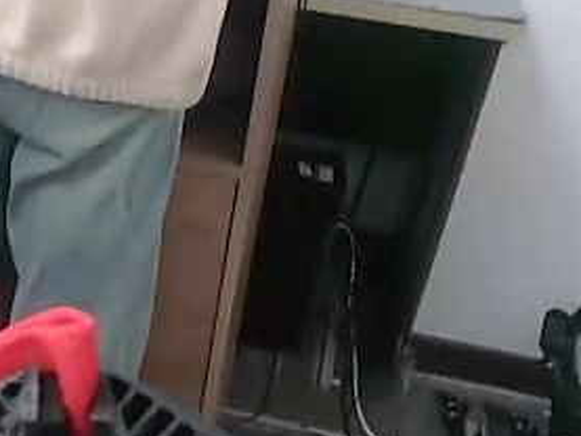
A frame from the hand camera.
Comparing pixel 133,177 with pixel 414,154, the object at greater depth is pixel 414,154.
Pixel 445,325 lies at roughly 1.784m from the camera.
Of the two, pixel 229,147 and pixel 47,86, the farther is pixel 229,147.
In the real scene, pixel 244,235 and pixel 414,154 are separated by 0.646m, point to point.
The camera is separated from pixel 244,235 by 1.101m.
